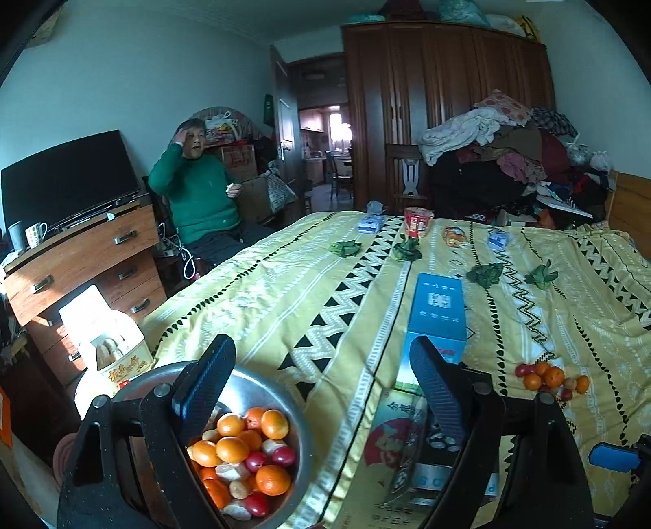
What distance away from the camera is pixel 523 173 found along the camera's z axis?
3.477 ft

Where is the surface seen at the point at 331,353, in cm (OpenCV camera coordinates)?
(1.2, 15.5, 45.4)

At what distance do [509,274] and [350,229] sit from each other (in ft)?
2.254

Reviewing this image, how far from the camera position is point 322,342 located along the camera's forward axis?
1.589 ft

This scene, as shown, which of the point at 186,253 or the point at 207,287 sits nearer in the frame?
the point at 207,287

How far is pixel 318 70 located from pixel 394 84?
8.966 feet

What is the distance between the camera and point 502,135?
110.5cm

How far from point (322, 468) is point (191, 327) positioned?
0.426 meters

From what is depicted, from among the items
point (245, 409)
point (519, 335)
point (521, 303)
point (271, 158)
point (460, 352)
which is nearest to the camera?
point (460, 352)

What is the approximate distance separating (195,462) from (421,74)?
2393mm

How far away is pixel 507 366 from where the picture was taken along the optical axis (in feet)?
1.209

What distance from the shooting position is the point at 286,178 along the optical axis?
223.4 cm

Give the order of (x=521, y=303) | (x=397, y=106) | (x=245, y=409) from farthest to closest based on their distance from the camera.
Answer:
(x=397, y=106)
(x=521, y=303)
(x=245, y=409)

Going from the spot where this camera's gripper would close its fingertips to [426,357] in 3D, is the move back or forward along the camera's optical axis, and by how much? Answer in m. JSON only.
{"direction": "back", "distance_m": 0.037}

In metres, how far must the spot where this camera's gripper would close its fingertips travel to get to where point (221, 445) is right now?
0.208

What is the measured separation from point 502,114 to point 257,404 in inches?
74.21

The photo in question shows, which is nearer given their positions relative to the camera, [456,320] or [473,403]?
[473,403]

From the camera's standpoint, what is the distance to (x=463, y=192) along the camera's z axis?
1.326m

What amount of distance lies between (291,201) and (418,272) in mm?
1574

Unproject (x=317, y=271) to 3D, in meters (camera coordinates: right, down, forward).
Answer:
(-0.021, 0.000, 0.749)

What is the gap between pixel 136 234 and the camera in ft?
2.710

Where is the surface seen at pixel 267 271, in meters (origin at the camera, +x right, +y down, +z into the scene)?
(-0.179, 0.000, 0.767)

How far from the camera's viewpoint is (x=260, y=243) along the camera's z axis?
3.213 ft

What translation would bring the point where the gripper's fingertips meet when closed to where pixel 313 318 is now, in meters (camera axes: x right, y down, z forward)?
(-0.026, 0.071, 0.419)

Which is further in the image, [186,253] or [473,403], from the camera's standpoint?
[186,253]

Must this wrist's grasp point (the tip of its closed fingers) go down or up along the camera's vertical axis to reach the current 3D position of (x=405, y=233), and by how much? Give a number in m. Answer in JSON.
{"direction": "up", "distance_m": 0.199}

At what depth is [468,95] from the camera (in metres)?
1.381
